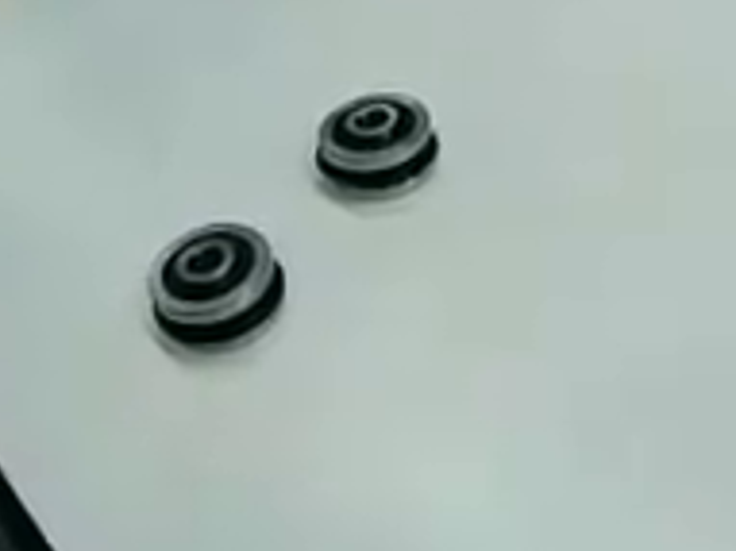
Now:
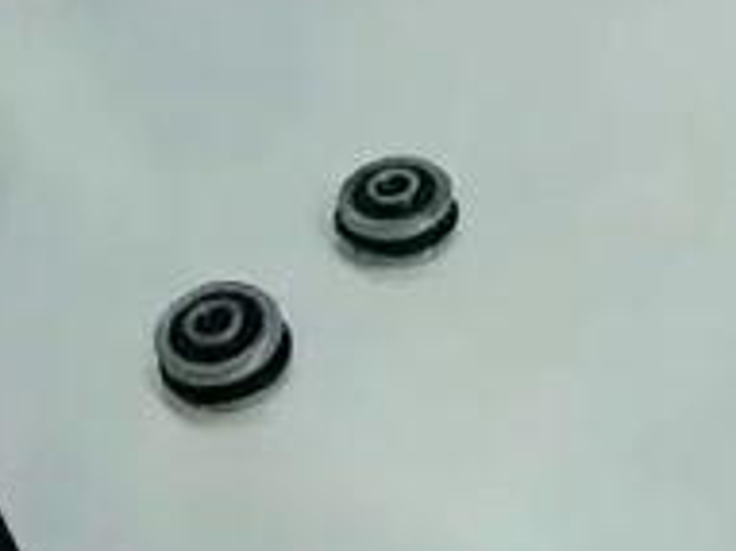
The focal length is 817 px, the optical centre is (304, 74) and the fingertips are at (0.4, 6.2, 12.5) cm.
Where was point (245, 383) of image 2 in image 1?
[238, 321]
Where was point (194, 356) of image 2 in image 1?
[186, 295]
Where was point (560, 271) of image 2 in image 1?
[542, 191]
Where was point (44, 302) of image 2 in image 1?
[33, 264]
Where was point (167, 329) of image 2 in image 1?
[160, 270]
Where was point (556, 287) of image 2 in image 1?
[539, 206]
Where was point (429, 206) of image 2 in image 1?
[408, 136]
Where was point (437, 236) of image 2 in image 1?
[417, 166]
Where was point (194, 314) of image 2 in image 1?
[187, 255]
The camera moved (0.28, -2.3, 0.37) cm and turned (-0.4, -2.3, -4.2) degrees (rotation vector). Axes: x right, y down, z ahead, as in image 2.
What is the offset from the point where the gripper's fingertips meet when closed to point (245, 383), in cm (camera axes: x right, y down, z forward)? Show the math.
Match in image 1: (238, 321)
Lens distortion: too large to triangulate
Depth: about 23.4 cm
Right of the camera: about -1.8 cm
Down from the camera: about 9.3 cm
From the fingertips = (right, down, depth) - fingertips = (-1.8, 9.3, 23.4) - (0.4, 6.2, 12.5) = (-2.2, 3.1, 10.9) cm
Is that point where the fingertips would close? no
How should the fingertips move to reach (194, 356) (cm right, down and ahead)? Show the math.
Match in image 1: (186, 295)
Lens distortion: too large to triangulate
Depth: about 23.9 cm
Right of the camera: about -3.4 cm
Down from the camera: about 8.7 cm
From the fingertips = (right, down, depth) - fingertips = (-3.4, 8.7, 23.9) - (0.4, 6.2, 12.5) = (-3.8, 2.5, 11.4) cm
Is that point where the fingertips would close? no
